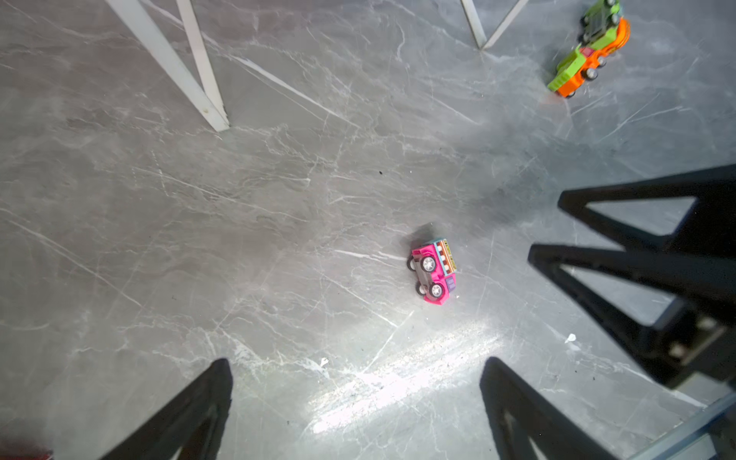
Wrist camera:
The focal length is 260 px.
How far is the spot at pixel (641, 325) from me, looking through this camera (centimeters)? 13.3
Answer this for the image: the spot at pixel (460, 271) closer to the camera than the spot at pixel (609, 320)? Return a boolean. false
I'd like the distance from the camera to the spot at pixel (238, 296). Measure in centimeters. 22.2
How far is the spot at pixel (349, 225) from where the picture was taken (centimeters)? 24.2
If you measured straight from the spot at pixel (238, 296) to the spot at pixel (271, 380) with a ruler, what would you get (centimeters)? 7.3
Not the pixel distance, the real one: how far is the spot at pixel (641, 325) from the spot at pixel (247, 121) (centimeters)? 30.4
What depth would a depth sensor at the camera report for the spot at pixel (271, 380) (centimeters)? 21.9
